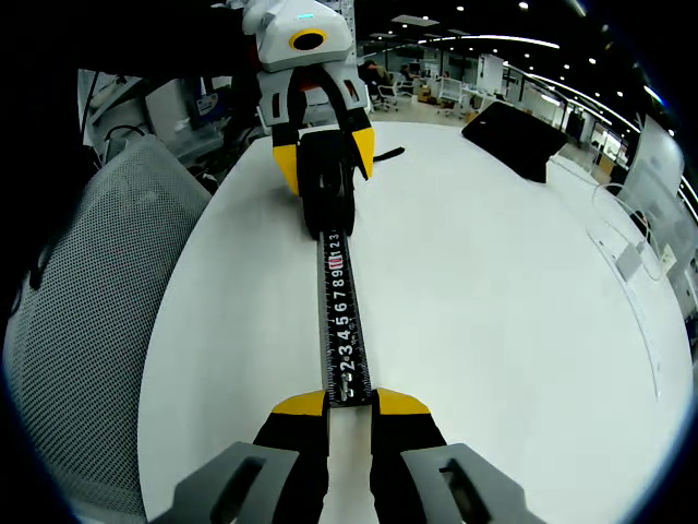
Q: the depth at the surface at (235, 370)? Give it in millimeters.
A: I'd say 135 millimeters.
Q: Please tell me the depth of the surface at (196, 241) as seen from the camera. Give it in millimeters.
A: Close to 226 millimeters.
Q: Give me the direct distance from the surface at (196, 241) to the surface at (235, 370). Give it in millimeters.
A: roughly 173 millimeters
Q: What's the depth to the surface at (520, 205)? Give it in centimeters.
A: It's about 23.5 centimeters away.
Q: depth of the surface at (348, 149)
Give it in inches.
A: Approximately 7.2 inches.
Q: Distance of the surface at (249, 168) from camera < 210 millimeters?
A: No.
